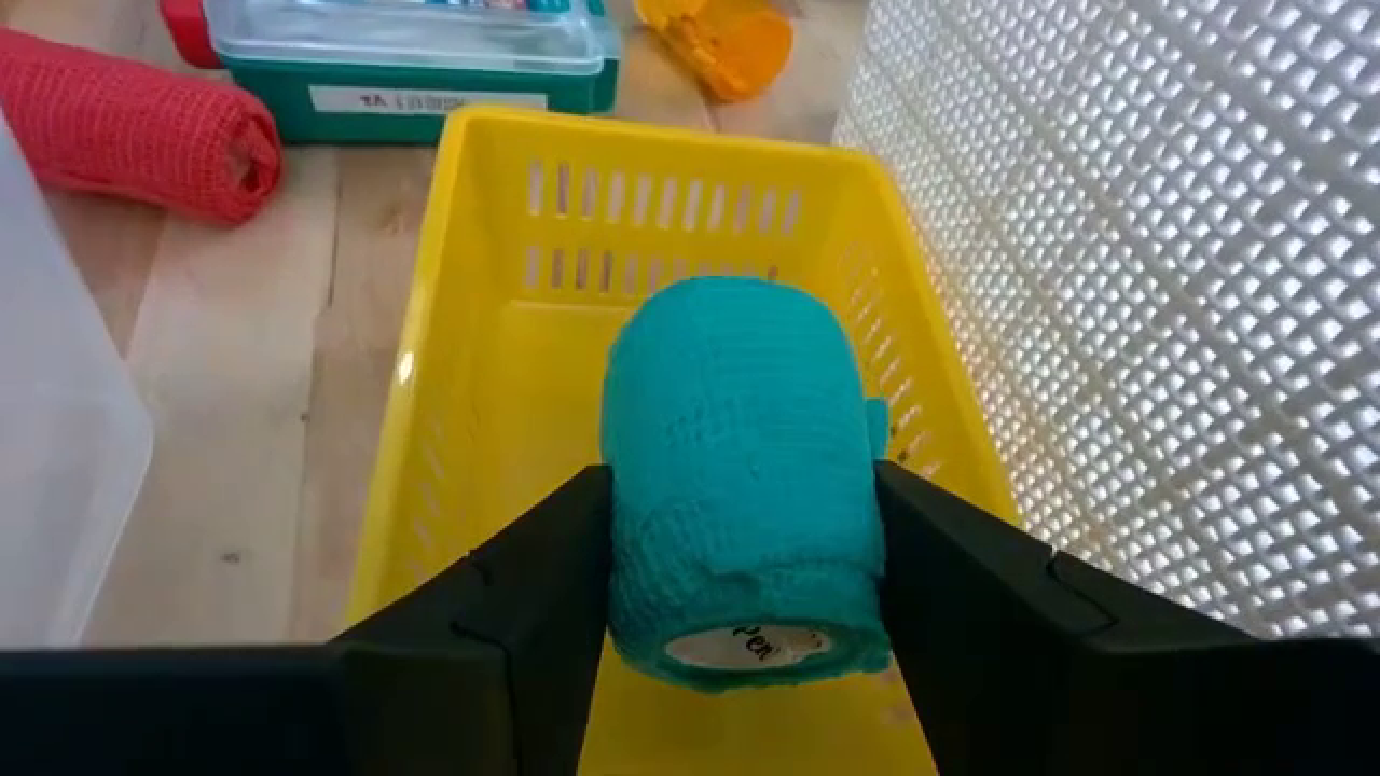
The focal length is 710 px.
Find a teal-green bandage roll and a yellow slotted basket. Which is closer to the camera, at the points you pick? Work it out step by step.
Teal-green bandage roll: at (744, 466), depth ~ 9.2 cm
Yellow slotted basket: at (647, 216), depth ~ 19.2 cm
Comparison: 9.2 < 19.2
Closer to the camera: teal-green bandage roll
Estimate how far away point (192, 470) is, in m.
0.17
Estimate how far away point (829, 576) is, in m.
0.09
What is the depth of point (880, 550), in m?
0.09
